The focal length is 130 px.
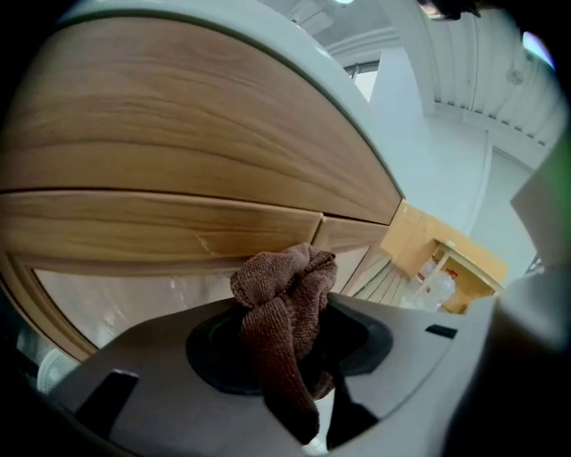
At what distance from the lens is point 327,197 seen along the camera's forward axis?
0.10 metres

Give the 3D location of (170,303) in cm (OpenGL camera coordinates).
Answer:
(-7.5, -4.9, -6.4)

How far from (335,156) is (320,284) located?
0.09m

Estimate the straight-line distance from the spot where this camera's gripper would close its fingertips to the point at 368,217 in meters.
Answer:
0.13

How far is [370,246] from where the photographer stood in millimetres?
251

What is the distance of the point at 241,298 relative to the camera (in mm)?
75

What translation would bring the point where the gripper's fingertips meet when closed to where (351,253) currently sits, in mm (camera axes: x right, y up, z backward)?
(89, 15, -83)

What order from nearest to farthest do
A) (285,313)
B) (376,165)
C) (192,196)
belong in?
(192,196) → (285,313) → (376,165)

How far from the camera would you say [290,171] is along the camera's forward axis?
69 millimetres

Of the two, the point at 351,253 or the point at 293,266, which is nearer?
the point at 293,266

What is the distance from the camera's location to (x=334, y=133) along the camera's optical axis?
0.07 meters

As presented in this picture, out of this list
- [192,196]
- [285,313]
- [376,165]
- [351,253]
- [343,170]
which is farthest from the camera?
[351,253]

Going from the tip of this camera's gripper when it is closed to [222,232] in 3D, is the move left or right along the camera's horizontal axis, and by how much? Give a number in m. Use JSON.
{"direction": "left", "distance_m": 0.041}

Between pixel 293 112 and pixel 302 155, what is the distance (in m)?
0.02

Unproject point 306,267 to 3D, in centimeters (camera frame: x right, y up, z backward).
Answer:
(1.4, -2.8, -9.5)

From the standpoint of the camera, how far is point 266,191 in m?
0.07

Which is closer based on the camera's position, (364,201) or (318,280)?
(318,280)

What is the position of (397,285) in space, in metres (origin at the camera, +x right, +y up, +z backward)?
(1.169, -0.609, -1.137)

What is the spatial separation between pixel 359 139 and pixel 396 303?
1373 millimetres

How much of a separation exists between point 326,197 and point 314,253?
1.70 inches

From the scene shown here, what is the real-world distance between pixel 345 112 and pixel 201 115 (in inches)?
3.23

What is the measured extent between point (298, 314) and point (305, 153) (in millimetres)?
92

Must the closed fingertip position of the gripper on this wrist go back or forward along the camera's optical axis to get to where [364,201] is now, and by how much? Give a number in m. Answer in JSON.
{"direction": "forward", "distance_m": 0.026}

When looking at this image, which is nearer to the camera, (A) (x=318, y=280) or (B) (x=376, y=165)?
(A) (x=318, y=280)

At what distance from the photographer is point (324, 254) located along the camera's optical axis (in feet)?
0.33

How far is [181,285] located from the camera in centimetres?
6.3

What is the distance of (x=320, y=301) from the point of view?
76mm
